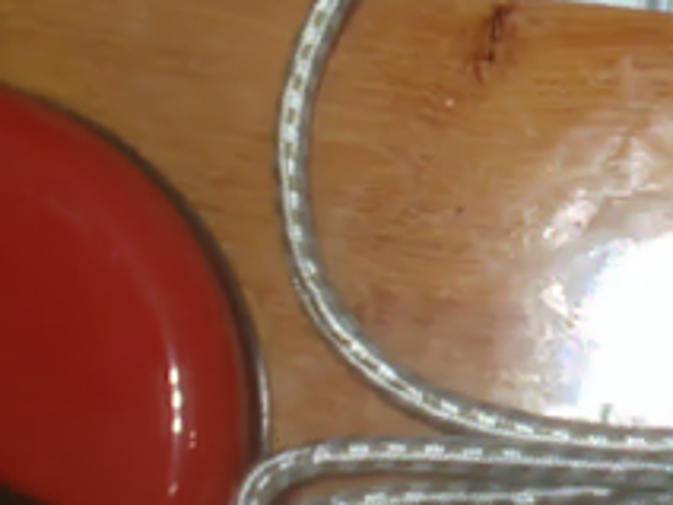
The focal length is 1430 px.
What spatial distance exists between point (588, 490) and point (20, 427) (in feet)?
0.331

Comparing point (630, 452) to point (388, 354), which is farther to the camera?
point (388, 354)

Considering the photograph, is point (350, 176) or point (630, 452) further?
point (350, 176)

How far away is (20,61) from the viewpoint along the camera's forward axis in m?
0.303

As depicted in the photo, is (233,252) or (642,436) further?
(233,252)

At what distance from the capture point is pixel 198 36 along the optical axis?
29.7 cm

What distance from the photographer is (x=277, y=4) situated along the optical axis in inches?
11.61

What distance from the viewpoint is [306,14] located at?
0.962 feet

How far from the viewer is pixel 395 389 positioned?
0.884 feet

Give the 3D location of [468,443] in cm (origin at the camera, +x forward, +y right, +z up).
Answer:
(26.3, 2.4, -3.5)

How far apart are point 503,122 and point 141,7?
3.06 inches

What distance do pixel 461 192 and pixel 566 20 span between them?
0.041 meters

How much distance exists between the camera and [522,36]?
0.286m

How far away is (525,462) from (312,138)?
78mm

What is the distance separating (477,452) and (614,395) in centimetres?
3.2

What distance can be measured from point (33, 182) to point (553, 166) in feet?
0.319

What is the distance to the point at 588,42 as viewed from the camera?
0.284m

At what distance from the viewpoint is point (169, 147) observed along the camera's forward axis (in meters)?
0.295

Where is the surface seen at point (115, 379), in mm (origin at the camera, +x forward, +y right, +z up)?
(265, -38, -22)

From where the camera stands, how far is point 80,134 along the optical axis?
279 millimetres

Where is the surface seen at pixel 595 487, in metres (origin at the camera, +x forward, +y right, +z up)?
(0.260, 0.047, -0.043)
